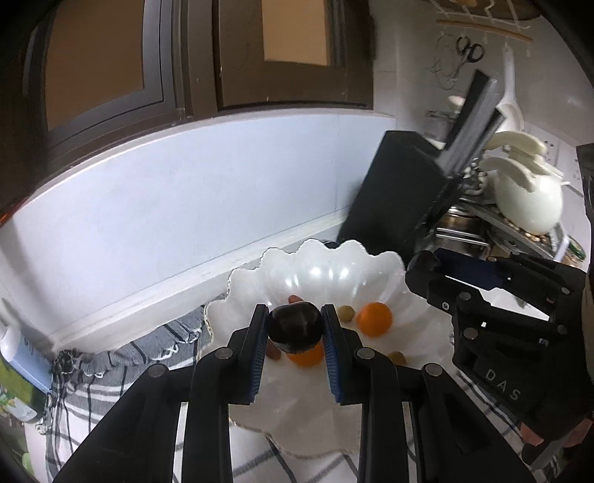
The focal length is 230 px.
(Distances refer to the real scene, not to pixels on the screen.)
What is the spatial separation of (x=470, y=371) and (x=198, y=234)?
31.3 cm

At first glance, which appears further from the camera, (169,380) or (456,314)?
(456,314)

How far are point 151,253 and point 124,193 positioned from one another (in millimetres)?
89

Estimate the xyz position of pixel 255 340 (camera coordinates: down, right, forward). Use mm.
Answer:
(36, -16, 88)

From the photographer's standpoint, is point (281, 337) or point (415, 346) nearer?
point (281, 337)

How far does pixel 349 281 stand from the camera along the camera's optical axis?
32.3cm

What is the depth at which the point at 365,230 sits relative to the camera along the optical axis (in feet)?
1.15

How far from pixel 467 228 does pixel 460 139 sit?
25.4 centimetres

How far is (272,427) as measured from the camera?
15.2cm

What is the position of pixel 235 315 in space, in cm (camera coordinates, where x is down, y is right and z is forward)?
(7.6, -7.1, 26.1)

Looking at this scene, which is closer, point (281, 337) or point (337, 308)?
point (281, 337)

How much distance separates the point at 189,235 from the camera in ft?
0.93

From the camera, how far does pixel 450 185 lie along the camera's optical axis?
0.21 metres

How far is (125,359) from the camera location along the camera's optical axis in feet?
0.75

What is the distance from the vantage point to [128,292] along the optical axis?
10.16 inches

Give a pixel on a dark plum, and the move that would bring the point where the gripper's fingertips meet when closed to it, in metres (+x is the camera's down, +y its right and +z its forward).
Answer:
(295, 327), offset (0.000, 0.001, -0.027)

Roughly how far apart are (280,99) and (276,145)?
10.8 cm

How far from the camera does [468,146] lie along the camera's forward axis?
17.3cm

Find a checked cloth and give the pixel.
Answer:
(92, 386)
